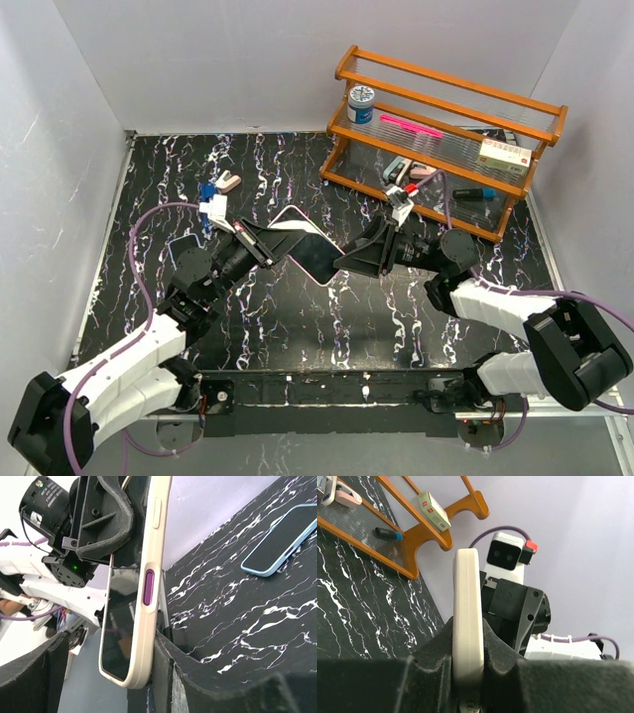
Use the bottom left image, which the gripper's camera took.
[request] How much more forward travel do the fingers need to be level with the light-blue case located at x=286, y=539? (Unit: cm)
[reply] Around 28.1 cm to go.
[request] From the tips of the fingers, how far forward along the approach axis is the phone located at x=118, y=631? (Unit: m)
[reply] The phone located at x=118, y=631: 0.009 m.
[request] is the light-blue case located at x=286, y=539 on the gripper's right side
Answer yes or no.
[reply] yes
